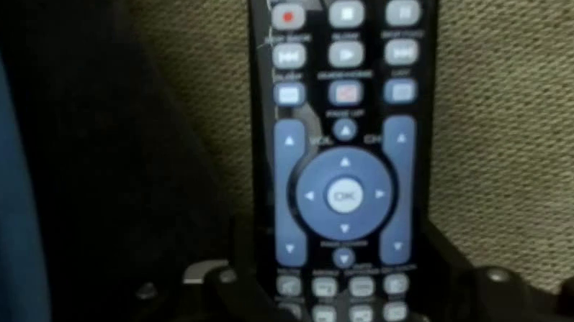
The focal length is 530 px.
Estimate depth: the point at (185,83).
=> 21.3 centimetres.
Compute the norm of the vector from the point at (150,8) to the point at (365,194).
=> 12.5 centimetres.
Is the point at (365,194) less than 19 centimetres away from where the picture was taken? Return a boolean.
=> True
